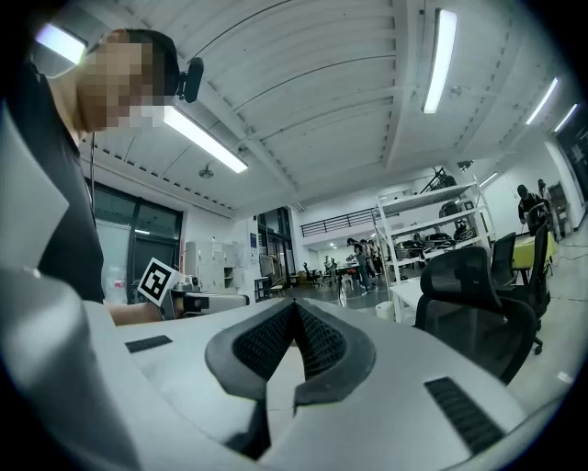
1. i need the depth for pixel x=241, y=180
It's 251.3 centimeters away.
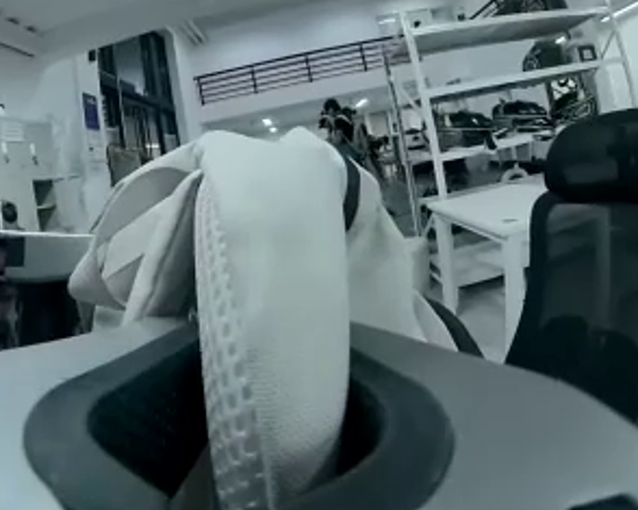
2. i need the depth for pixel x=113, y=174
It's 363.9 centimeters away.
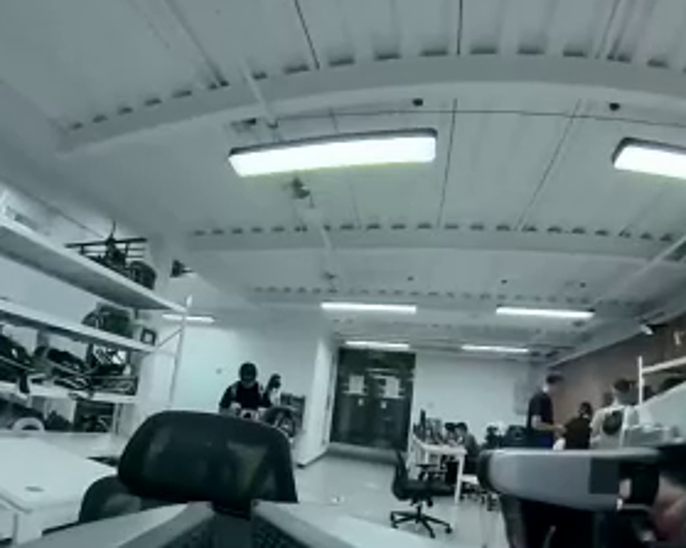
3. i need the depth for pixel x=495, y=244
It's 357.5 centimeters away.
